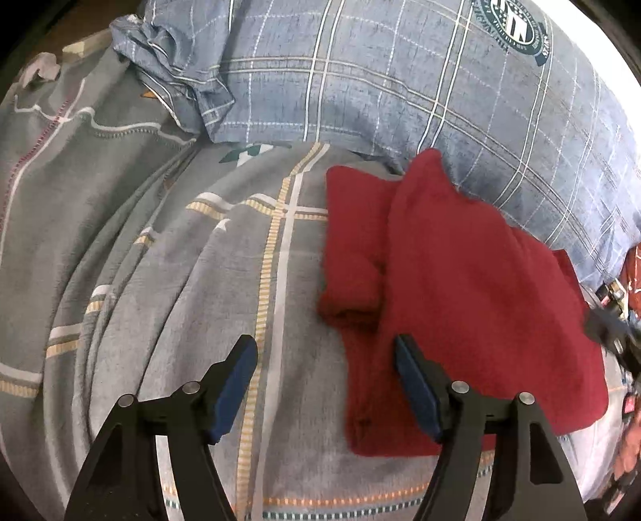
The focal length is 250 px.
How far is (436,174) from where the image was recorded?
20.7 cm

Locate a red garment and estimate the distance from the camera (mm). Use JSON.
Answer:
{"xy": [460, 288], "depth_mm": 153}

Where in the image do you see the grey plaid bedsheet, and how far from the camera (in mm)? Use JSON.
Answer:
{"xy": [180, 260], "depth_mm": 139}

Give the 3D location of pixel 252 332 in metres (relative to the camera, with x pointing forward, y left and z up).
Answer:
(0.128, 0.036, -0.033)

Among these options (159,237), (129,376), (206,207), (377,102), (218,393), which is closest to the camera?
(218,393)

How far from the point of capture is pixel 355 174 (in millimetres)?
196

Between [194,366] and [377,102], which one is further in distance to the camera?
[377,102]

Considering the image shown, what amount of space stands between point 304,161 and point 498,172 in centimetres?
25.6

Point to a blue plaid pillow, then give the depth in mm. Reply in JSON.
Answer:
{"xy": [420, 79], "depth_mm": 208}

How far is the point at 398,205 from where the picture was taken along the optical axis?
17.9 cm

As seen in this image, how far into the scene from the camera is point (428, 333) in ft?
0.44

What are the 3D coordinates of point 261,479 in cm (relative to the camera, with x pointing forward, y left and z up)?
(8.5, 2.8, -9.8)

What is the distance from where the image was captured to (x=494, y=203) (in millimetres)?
283

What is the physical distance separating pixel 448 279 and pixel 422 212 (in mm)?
59

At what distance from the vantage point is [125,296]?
0.12 meters

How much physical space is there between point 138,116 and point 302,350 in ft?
0.83

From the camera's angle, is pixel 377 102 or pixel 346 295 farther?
pixel 377 102

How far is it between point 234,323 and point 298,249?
0.07m

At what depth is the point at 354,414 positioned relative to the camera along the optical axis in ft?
0.37

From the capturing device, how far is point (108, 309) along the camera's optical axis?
0.355ft
